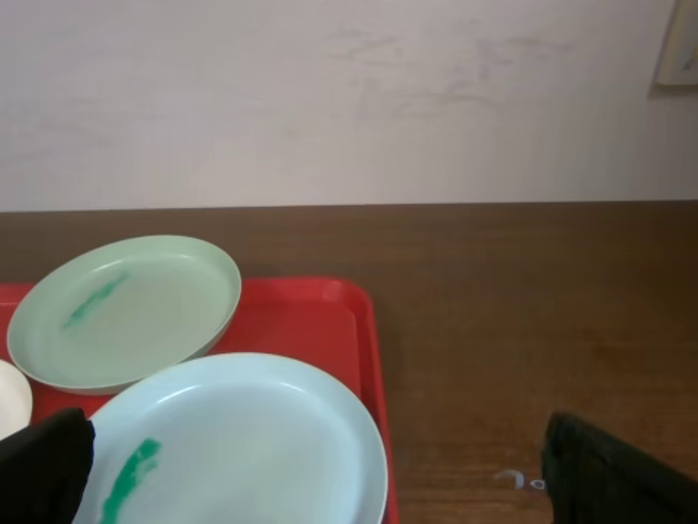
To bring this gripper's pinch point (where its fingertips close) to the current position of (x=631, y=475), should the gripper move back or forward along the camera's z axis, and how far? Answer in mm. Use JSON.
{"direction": "back", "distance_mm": 22}

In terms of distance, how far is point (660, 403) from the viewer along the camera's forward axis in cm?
32.6

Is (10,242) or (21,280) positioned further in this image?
(10,242)

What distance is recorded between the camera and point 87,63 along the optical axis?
1.753ft

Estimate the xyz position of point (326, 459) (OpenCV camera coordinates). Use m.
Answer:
(-0.014, 0.116, 0.278)

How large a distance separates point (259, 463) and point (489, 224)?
39.3 cm

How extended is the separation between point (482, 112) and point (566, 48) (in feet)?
0.353

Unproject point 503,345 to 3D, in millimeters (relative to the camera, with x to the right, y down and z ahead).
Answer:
(120, 65, 378)

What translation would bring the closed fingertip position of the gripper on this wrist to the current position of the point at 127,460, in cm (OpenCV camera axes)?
(-12.6, 8.5, 17.9)

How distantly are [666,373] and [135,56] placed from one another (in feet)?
1.972

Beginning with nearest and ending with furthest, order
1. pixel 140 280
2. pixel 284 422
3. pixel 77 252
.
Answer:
1. pixel 284 422
2. pixel 140 280
3. pixel 77 252

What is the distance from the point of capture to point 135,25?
51.6 centimetres

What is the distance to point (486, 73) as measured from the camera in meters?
0.549

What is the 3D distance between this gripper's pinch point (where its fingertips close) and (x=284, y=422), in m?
0.220

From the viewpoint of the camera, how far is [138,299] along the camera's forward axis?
415 millimetres

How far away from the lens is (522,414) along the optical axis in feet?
1.043

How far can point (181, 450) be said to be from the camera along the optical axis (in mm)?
283

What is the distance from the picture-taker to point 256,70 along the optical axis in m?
0.543

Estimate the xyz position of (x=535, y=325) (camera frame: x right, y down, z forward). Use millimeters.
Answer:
(153, 52, 400)

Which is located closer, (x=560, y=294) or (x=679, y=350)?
(x=679, y=350)

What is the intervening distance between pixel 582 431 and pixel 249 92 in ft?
1.798

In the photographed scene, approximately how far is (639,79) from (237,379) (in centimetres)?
54.8

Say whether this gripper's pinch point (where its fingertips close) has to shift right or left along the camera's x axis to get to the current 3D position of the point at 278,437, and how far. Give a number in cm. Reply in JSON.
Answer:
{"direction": "left", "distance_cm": 3.7}

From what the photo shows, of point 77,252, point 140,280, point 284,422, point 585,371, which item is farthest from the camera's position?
point 77,252

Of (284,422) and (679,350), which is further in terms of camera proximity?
(679,350)

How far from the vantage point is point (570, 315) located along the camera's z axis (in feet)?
1.350

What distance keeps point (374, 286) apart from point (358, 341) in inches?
3.37
